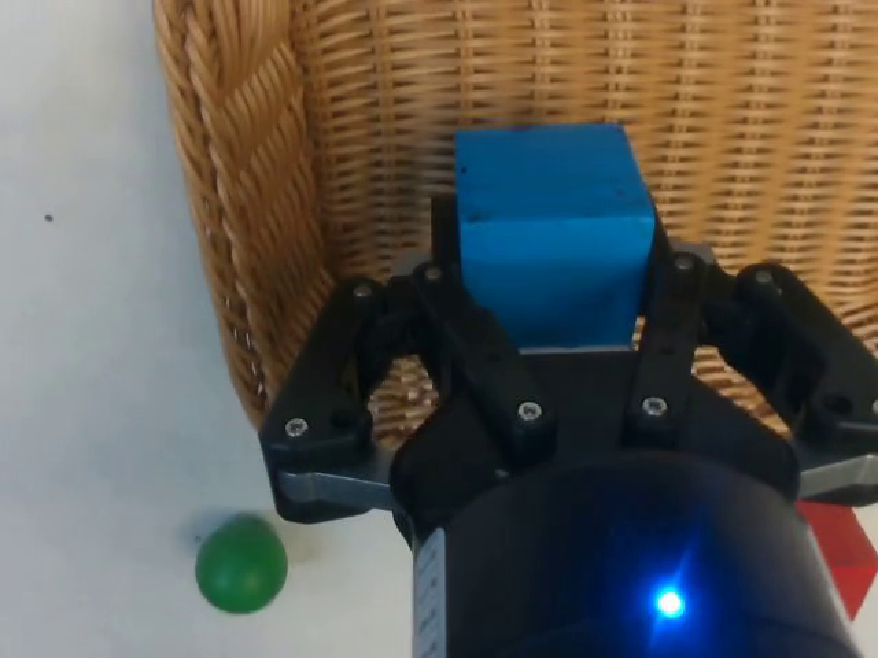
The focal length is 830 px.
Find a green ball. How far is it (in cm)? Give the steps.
Pixel: (242, 558)
Endpoints: (217, 531), (266, 604)
Apparent span = sqrt((266 - 217)^2 + (604 - 531)^2) = 88 px
True span ≈ 4.1 cm
Depth = focal length * true span / apparent span = 830 * 4.1 / 88 = 38.7 cm
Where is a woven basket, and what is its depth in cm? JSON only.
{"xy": [318, 110], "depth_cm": 27.9}
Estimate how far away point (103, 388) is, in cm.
36.4
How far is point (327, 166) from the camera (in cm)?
29.0
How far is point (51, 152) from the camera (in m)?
0.297
